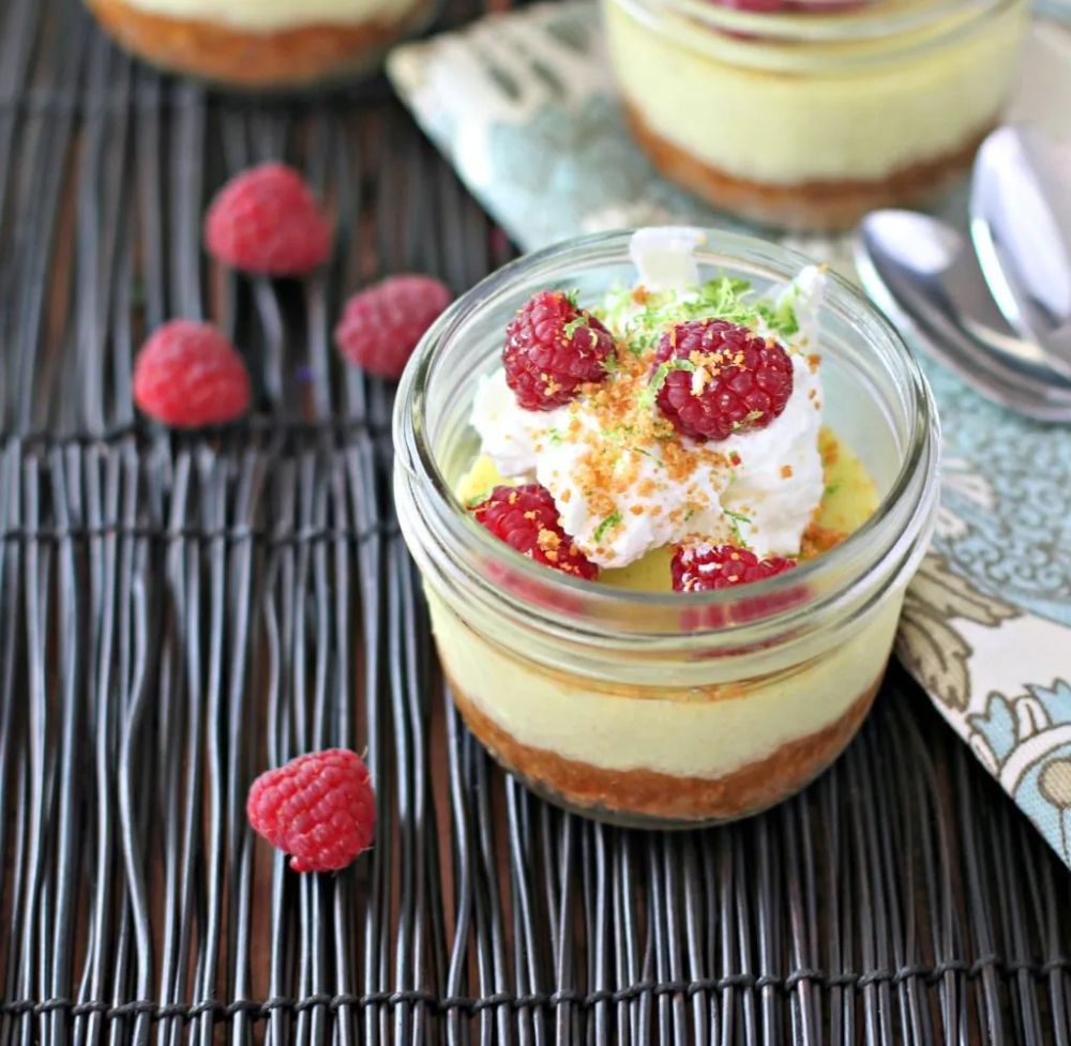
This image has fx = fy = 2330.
**Find the real distance, not the image one, between the jar rim at (667,602) and the clear glass jar at (660,652). Give it in metres. Roughly is fine. Answer in JSON.**
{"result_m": 0.01}

**What's the span of the jar rim at (667,602) along its longest direction (metres)? Roughly is fine. Answer in JSON.**
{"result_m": 0.07}

**For the log: distance between the graham cracker crust at (660,785) and the mason jar dessert at (664,516) (metres)? Roughly is fine. Answer in JSON.**
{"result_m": 0.04}

